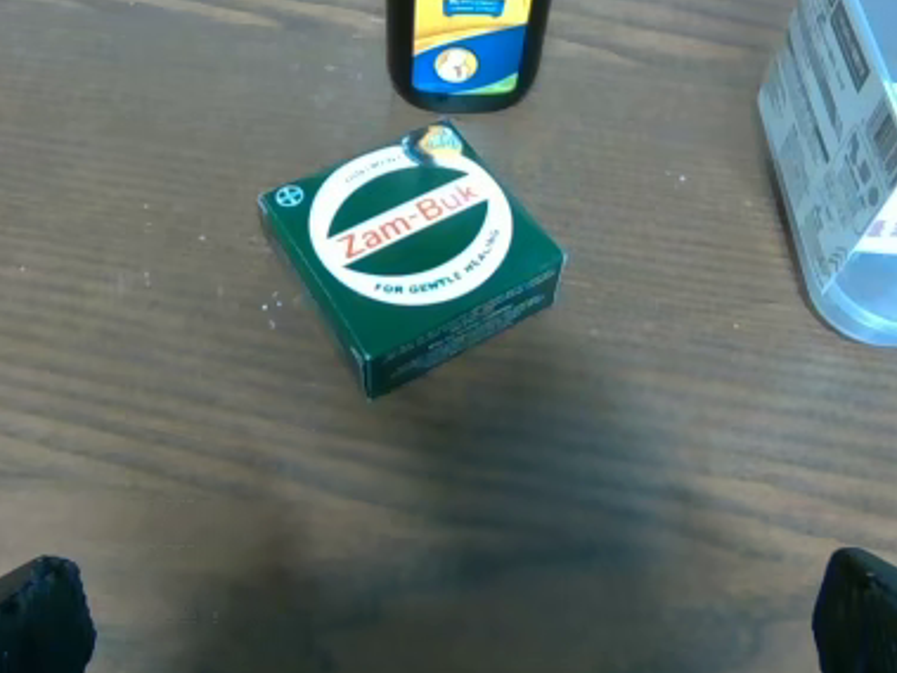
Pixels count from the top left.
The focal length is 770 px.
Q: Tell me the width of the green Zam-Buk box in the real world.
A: 6.3 centimetres
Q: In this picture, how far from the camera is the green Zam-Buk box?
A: 20.9 centimetres
